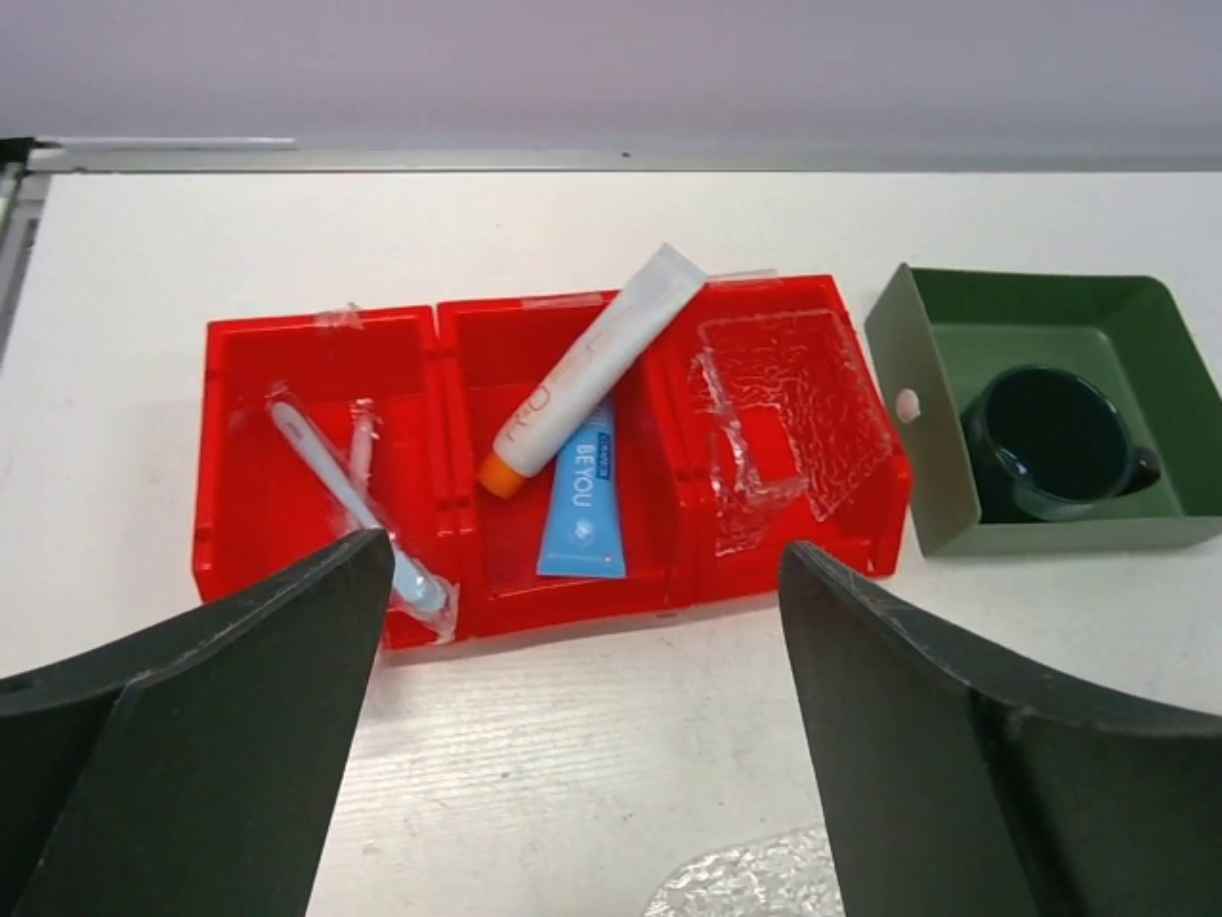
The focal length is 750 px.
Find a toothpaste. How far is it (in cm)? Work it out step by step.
Location: (669, 281)
Edges: (487, 486), (686, 260)
Apparent size = sqrt((686 - 487)**2 + (486 - 260)**2) = 301 px
Physical size ~ 16.8 cm
Depth = focal length * physical size / apparent size = 750 * 16.8 / 301 = 41.9 cm
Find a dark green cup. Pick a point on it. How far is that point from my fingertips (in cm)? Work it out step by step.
Where the fingertips would meet: pixel (581, 553), depth ~ 14.9 cm
Dark green cup: pixel (1054, 453), depth ~ 46.1 cm
Ahead = object depth - fingertip depth = 46.1 - 14.9 = 31.2 cm
Right of the fingertips ~ 28.2 cm
Down from the fingertips ~ -2.5 cm
Straight-line distance = sqrt(ahead**2 + right**2 + down**2) = sqrt(31.2**2 + 28.2**2 + (-2.5)**2) = 42.1 cm
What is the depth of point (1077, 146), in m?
0.669
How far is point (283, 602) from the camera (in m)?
0.103
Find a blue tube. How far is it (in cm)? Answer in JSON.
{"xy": [583, 545], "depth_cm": 39.9}
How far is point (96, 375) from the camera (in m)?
0.464
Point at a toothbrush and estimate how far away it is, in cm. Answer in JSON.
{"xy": [417, 587], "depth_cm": 35.1}
